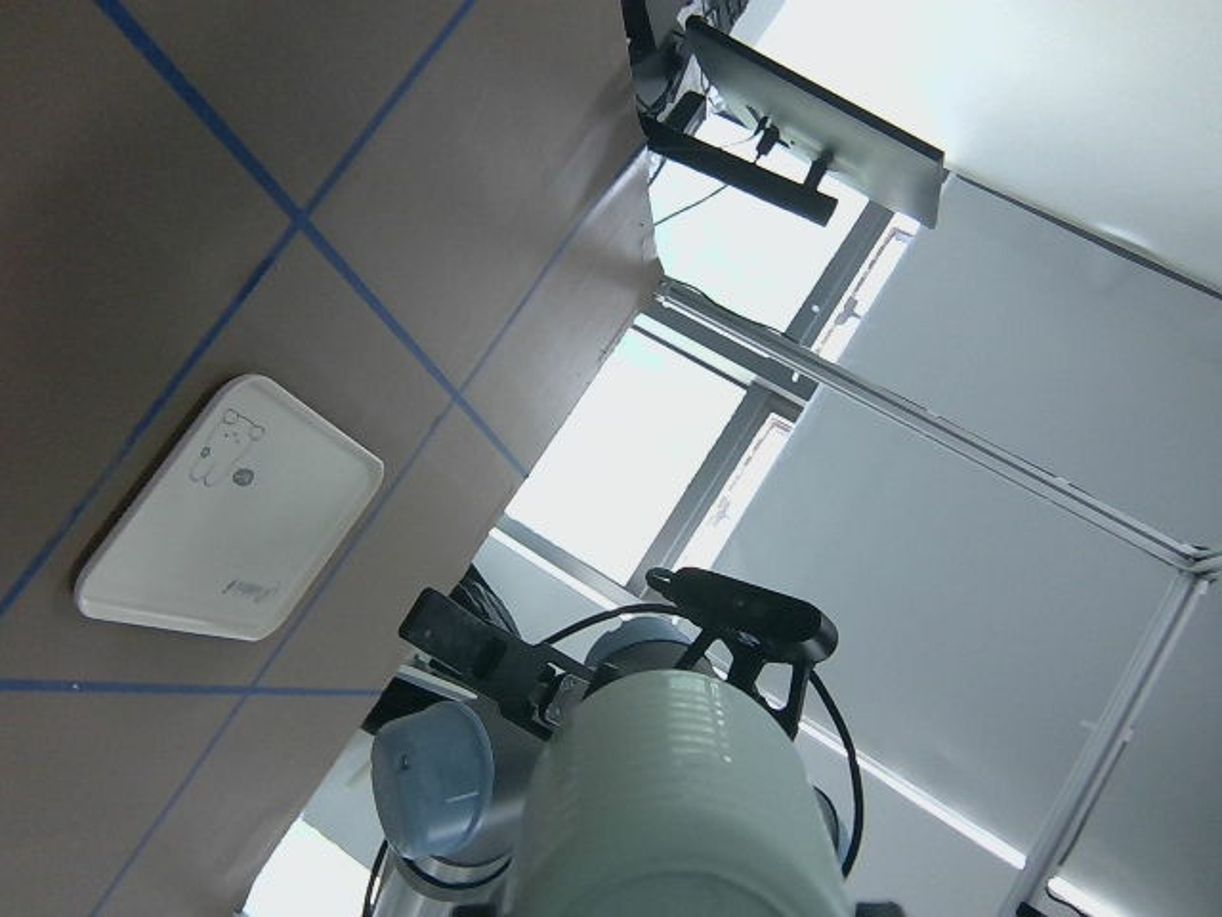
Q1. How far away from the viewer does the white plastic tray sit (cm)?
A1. 78.5

